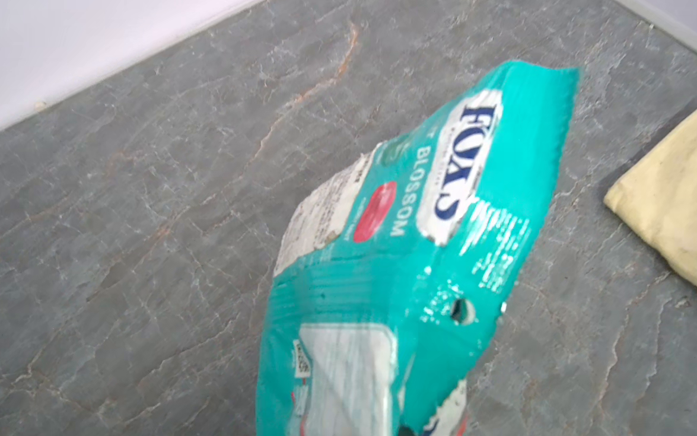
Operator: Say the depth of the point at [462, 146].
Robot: It's 10 centimeters away.
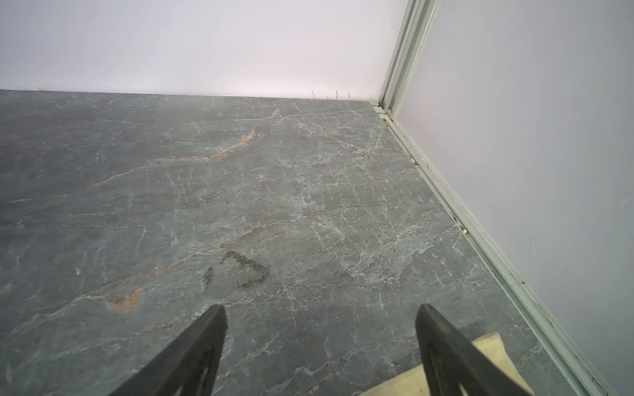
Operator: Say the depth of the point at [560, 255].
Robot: It's 23 centimeters away.
